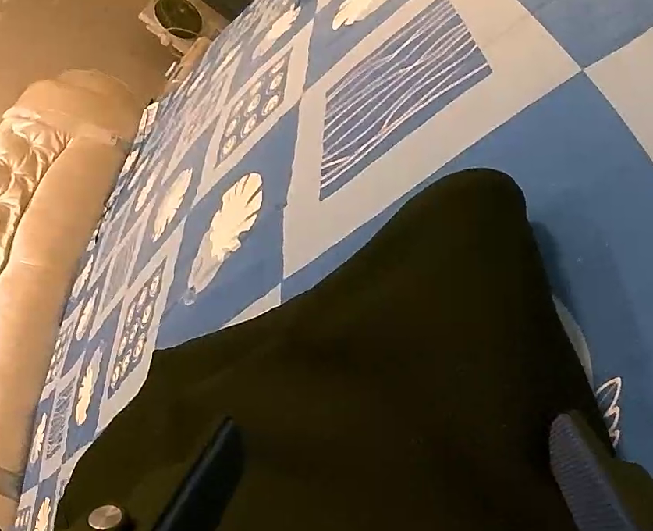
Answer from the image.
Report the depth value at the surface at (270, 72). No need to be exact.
The surface at (270, 72) appears at a camera distance of 25 inches.
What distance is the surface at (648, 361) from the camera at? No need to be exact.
Seen from the camera, the surface at (648, 361) lies at a depth of 5 inches.
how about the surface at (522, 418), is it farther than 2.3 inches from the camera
Yes.
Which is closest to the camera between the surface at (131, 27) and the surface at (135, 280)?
Between the surface at (131, 27) and the surface at (135, 280), the one that comes first in depth is the surface at (135, 280).
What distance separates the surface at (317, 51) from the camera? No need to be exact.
Along the camera's viewing axis, the surface at (317, 51) is 21 inches out.
